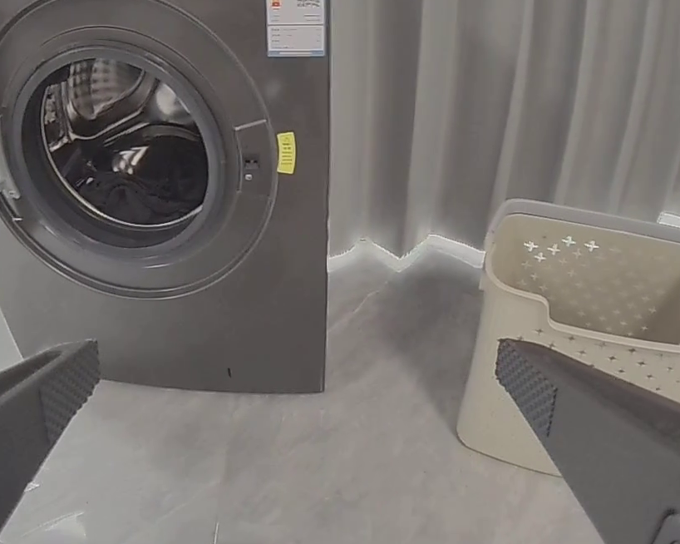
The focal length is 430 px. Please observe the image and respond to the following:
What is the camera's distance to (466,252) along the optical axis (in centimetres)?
117.6

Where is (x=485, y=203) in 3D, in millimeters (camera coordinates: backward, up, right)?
(-1095, 163, 378)

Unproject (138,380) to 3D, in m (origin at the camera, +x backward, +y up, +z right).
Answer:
(-0.775, -0.217, -0.362)

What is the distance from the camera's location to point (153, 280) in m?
0.634

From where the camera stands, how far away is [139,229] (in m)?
0.653

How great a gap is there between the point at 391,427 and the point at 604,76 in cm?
94.3

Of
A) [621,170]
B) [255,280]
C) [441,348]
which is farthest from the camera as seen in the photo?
[621,170]

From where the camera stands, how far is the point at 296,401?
80.6cm

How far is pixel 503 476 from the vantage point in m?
0.691

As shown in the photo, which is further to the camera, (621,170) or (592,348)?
(621,170)

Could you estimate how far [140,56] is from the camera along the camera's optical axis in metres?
0.429

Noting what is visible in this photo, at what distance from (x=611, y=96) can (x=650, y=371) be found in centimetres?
78.3

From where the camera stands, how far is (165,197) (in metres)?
0.728

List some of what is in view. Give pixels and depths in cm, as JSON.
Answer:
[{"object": "drum", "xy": [100, 101], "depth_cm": 71.1}]

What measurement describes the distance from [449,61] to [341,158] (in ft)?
1.125

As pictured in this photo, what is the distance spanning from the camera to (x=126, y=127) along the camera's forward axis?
0.721 meters

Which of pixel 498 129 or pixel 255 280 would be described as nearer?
pixel 255 280

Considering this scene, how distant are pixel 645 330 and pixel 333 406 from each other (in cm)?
56.8
